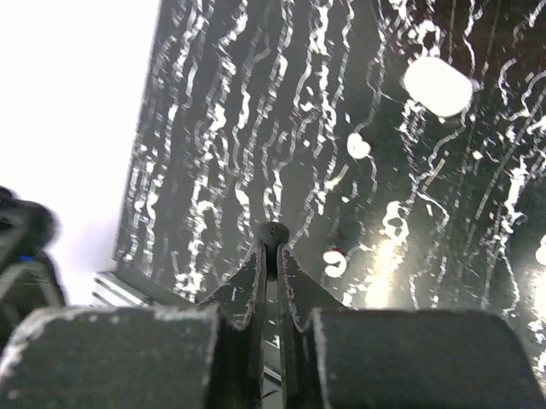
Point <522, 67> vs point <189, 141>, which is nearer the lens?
point <522, 67>
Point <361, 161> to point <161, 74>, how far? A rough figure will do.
453 millimeters
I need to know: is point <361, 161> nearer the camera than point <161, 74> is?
yes
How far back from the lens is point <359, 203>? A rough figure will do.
370 millimeters
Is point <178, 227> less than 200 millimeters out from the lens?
no
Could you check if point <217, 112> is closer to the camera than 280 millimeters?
no
